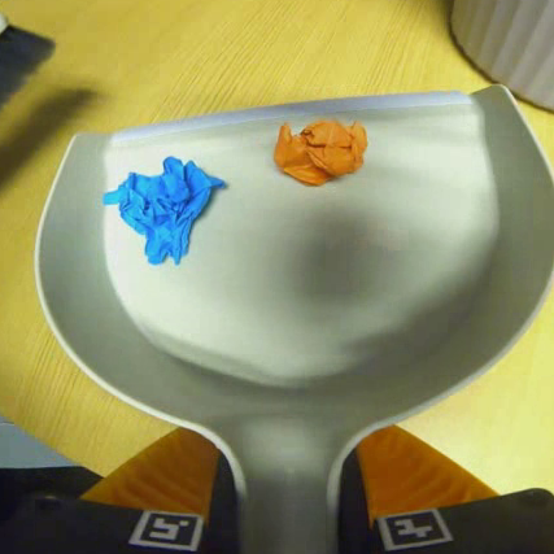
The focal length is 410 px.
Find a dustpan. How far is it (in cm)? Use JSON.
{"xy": [350, 295], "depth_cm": 14.5}
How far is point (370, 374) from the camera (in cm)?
12.7
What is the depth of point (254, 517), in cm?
7.8
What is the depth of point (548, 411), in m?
0.152
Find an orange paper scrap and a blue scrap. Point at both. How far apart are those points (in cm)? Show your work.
Orange paper scrap: pixel (315, 156), depth: about 15.9 cm
Blue scrap: pixel (160, 201), depth: about 16.6 cm
Difference in the image plane: about 6.7 cm
Depth difference = 16.6 - 15.9 = 0.7 cm
Straight-line distance = sqrt(difference in the image plane^2 + depth difference^2) = sqrt(6.7^2 + 0.7^2) = 6.7 cm
